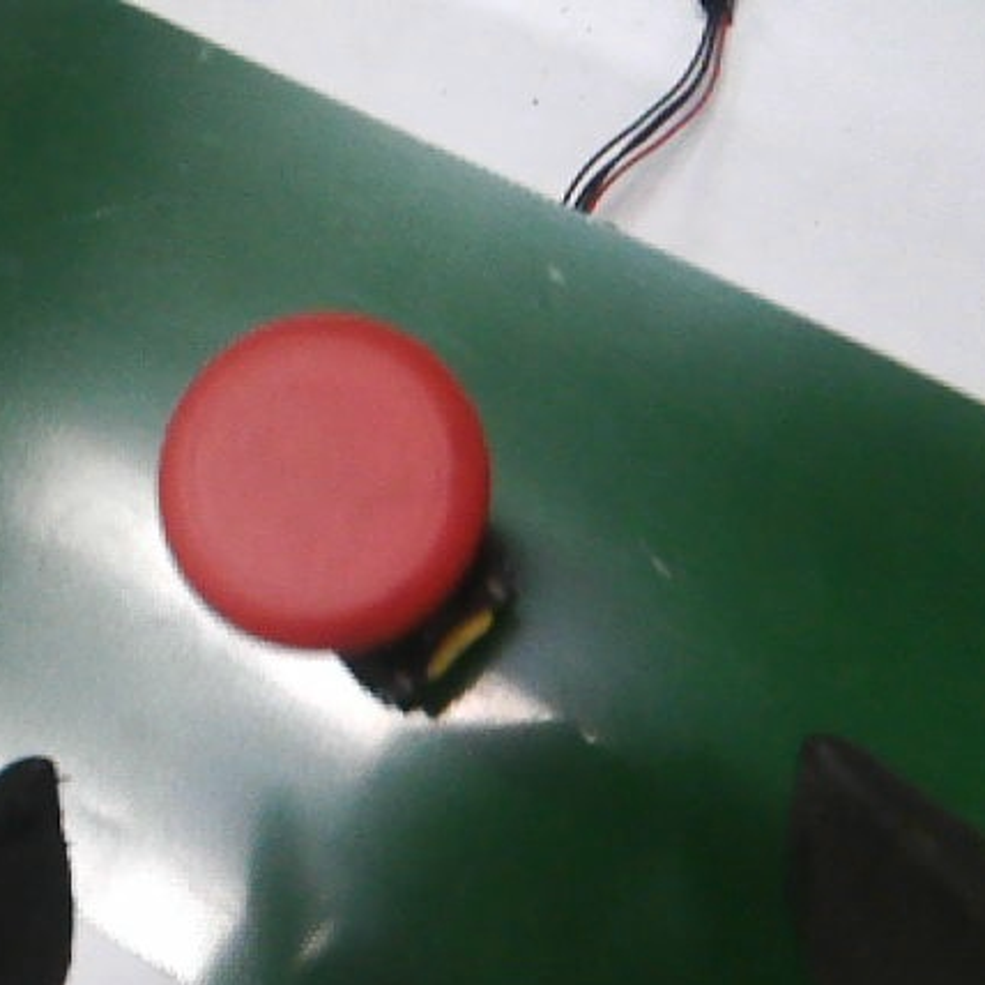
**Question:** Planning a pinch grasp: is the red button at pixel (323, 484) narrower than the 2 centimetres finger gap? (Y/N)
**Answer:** N

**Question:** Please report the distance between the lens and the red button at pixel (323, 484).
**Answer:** roughly 12.1 centimetres

